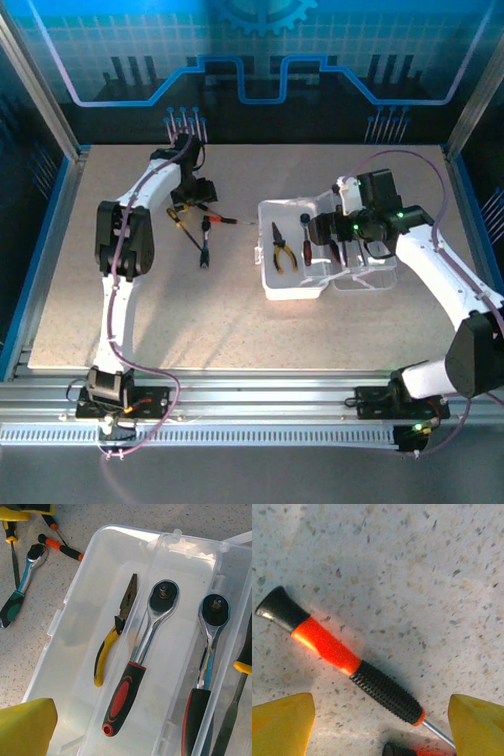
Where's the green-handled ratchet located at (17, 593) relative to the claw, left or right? left
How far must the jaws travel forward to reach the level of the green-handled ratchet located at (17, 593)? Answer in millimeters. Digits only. 254
